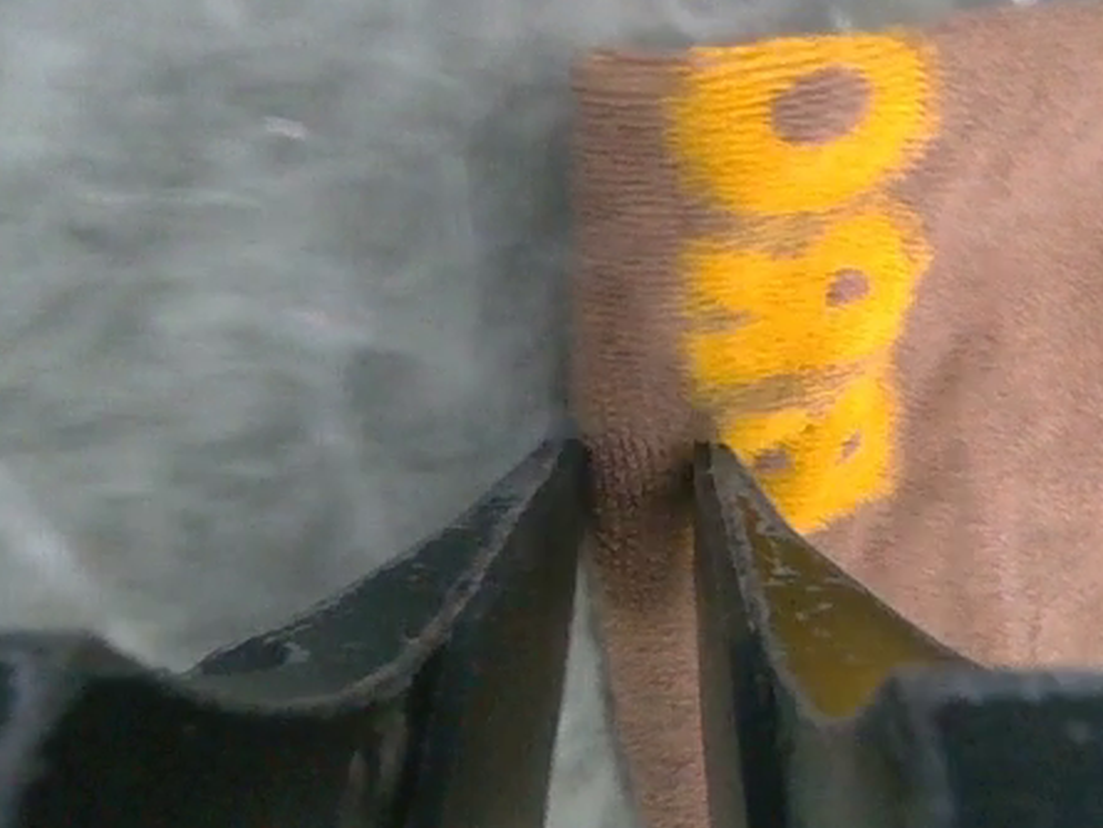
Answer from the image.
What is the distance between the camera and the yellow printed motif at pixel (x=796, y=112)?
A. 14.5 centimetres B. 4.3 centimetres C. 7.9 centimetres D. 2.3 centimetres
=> A
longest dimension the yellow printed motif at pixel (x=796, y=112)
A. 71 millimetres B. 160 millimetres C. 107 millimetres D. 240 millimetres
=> A
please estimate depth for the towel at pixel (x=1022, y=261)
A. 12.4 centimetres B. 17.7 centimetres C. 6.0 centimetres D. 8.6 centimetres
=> B
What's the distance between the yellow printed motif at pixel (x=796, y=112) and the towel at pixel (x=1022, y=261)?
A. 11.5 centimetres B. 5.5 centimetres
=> B
